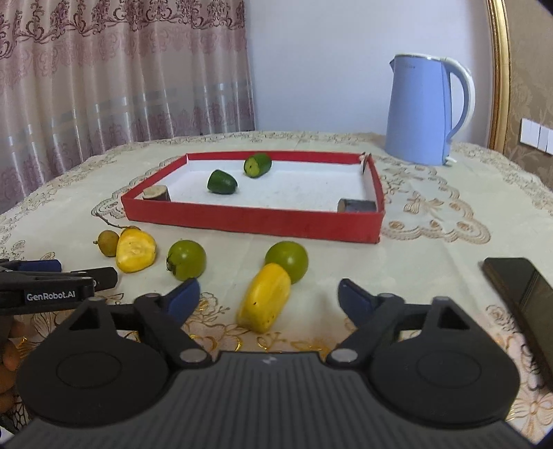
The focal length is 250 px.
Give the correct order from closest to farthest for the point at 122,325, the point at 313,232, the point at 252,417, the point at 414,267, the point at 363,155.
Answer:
the point at 252,417, the point at 122,325, the point at 414,267, the point at 313,232, the point at 363,155

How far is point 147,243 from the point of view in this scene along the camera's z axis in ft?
0.745

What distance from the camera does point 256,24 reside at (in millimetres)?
1131

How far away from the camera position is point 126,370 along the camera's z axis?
46 millimetres

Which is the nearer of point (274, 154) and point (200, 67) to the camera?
point (274, 154)

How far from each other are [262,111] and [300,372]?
4.919 ft

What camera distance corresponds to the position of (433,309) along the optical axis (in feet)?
0.230

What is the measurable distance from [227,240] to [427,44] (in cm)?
124.0

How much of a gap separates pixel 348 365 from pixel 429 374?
0.021 m

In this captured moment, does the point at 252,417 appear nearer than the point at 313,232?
Yes

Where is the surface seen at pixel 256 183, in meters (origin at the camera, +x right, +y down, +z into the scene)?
(-0.018, -0.051, 0.380)

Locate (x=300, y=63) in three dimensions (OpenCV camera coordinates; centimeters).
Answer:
(16.6, -79.8, 114.9)

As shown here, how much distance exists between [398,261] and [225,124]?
132.1 cm

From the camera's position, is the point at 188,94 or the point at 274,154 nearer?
the point at 274,154

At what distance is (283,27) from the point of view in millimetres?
1078

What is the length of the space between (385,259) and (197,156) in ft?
1.185

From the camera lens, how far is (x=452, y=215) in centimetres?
27.7

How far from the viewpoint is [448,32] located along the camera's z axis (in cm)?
71.0

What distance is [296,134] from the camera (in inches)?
26.45

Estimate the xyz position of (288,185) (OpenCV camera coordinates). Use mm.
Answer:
(29, -47, 367)

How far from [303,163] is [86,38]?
1.078 metres

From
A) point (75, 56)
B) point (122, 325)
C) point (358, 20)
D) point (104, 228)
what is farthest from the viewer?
point (358, 20)

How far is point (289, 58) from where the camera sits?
1.162 meters
